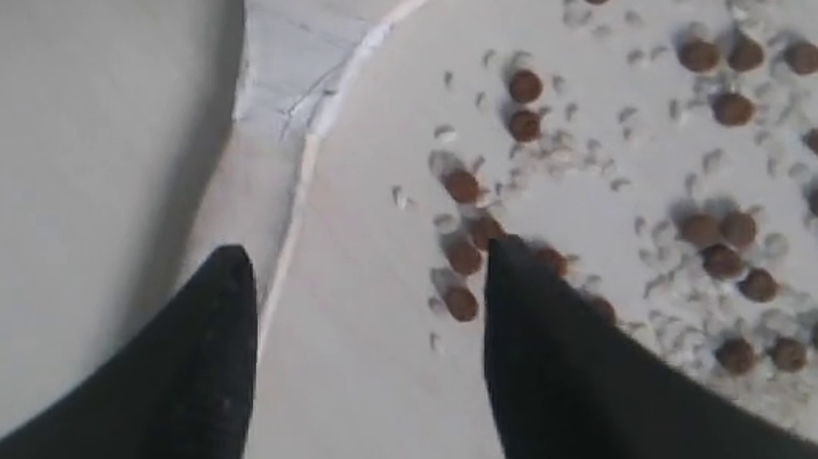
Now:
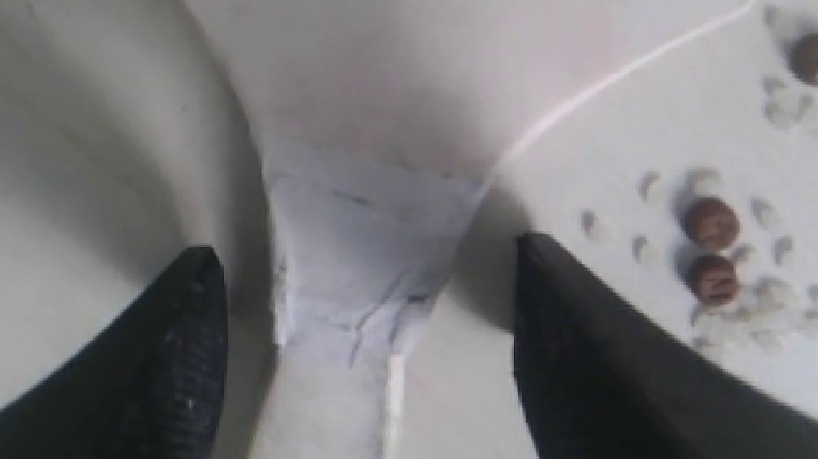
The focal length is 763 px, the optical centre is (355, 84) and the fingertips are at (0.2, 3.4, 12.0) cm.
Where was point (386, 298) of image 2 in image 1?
[310, 91]
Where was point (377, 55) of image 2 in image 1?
out of view
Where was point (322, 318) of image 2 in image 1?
[266, 103]
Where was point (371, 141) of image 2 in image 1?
out of view
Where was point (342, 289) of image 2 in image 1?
[283, 83]
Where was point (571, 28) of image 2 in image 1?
out of view
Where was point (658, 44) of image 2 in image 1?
out of view
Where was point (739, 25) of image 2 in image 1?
out of view
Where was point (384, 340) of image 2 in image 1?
[304, 122]
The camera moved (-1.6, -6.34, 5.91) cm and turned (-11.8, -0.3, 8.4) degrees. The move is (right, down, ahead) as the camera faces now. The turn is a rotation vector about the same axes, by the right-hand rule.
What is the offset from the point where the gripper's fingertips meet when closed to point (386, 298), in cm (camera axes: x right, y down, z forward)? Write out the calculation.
In image 1: (310, 91)
Lens distortion: small
Without the rotation = (310, 91) rotated by (11.8, 0.3, -8.4) degrees = (303, -61)
Parallax in y = -61 - 298 = -359 px
Pixels from centre = -61 - 84 = -145 px
Depth = (focal length * move down - pixels from centre * move ahead) / parallax = (763 * (-6.34) - (-145) * 5.91) / (-359) = (-4837.42 - (-856.95)) / (-359) = -3980.47 / (-359) = 11.1 cm
Right of the camera = (x - centre x) * depth / focal length = (386 - 355) * 11.1 / 763 = 0.5 cm
Down from the camera = (y - centre y) * depth / focal length = (298 - 84) * 11.1 / 763 = 3.1 cm
From the fingertips = (right, down, depth) - fingertips = (0.5, 3.1, 11.1) - (0.2, 3.4, 12.0) = (0.3, -0.3, -0.9) cm
Would closing now pinch that exact spot? yes
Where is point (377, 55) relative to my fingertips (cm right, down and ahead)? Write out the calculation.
In image 1: out of view, so can't triangulate
Estimated depth: about 10.6 cm
Right of the camera = (x - centre x) * depth / focal length = (377 - 355) * 10.6 / 763 = 0.3 cm
Down from the camera = (y - centre y) * depth / focal length = (55 - 84) * 10.6 / 763 = -0.4 cm
From the fingertips = (right, down, depth) - fingertips = (0.3, -0.4, 10.6) - (0.2, 3.4, 12.0) = (0.1, -3.8, -1.4) cm
Would closing now pinch that exact spot? no
